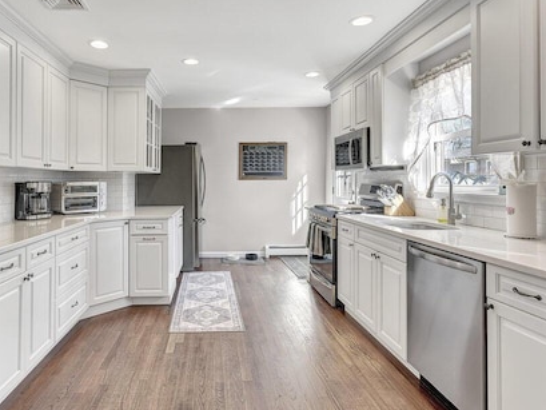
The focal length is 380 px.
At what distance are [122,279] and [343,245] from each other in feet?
6.95

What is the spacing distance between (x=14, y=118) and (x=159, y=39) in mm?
1310

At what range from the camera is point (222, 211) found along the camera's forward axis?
20.1 ft

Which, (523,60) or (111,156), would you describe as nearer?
(523,60)

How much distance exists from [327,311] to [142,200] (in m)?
2.74

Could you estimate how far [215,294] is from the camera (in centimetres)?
416

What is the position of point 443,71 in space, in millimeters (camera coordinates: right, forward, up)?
(1258, 3090, 1008)

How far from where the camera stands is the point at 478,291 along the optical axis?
1.86m

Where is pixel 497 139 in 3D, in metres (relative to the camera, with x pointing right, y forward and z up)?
(1.17, 2.23, 0.35)

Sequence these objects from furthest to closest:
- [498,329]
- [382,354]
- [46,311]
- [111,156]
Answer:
[111,156] → [382,354] → [46,311] → [498,329]

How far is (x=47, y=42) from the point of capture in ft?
9.64

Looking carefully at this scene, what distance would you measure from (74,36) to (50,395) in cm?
263

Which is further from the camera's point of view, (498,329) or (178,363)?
(178,363)

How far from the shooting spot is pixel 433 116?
331cm

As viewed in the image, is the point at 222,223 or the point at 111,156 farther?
the point at 222,223

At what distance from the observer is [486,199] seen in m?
2.72

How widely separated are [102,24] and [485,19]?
98.4 inches

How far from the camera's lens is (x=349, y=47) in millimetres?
3524

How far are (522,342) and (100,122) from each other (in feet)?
12.2

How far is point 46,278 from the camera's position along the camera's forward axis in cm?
235

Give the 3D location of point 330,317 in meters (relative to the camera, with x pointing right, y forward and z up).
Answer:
(0.50, 3.61, -1.02)

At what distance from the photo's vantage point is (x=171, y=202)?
498 cm

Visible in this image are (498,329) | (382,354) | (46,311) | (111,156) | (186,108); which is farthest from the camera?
(186,108)
